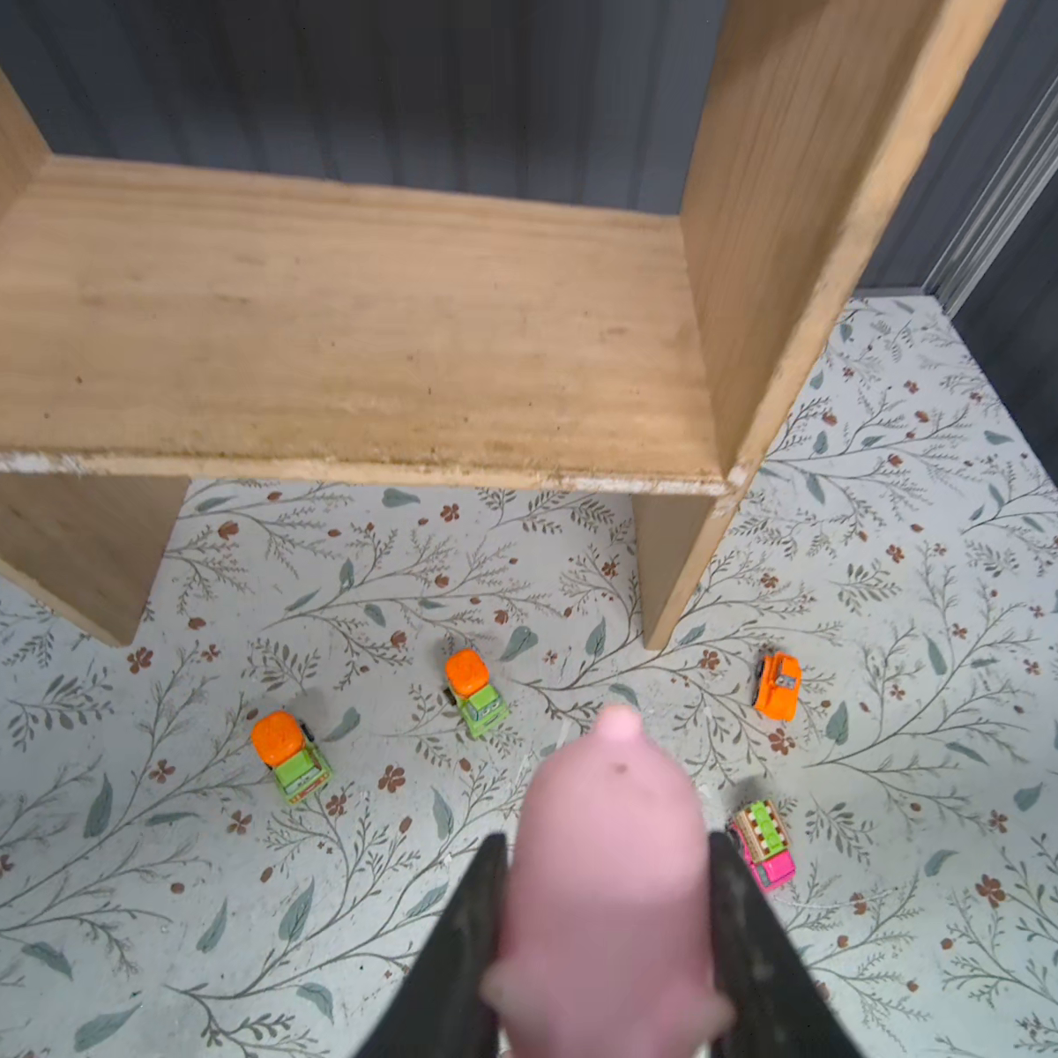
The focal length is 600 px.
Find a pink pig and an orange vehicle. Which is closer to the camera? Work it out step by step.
Pink pig: pixel (600, 979), depth ≈ 7.3 cm
Orange vehicle: pixel (777, 674), depth ≈ 44.0 cm
Depths: 7.3 < 44.0
Closer to the camera: pink pig
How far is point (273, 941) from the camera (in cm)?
35.0
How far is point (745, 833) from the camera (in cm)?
38.6
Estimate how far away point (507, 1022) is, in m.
0.074
